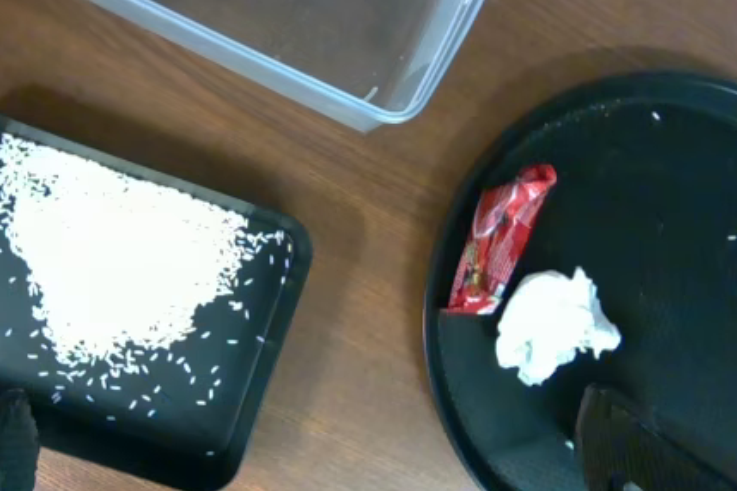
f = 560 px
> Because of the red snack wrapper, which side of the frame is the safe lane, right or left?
left
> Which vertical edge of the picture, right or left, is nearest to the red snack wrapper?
right
